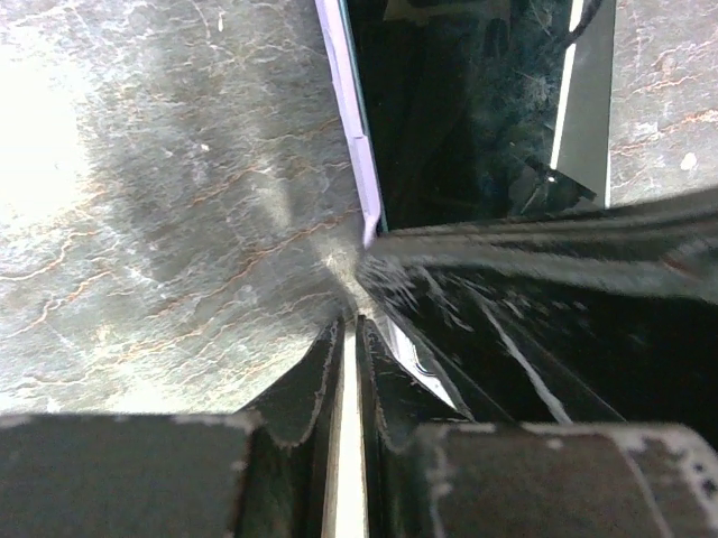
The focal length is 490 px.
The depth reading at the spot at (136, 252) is 12.1 centimetres.
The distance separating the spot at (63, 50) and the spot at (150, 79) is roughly 1.7 centimetres.
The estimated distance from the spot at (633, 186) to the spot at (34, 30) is 18.4 centimetres.
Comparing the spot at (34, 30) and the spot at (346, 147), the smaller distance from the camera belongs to the spot at (34, 30).
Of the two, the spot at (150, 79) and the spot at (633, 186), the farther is the spot at (633, 186).
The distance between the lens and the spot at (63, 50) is 9.9 centimetres.
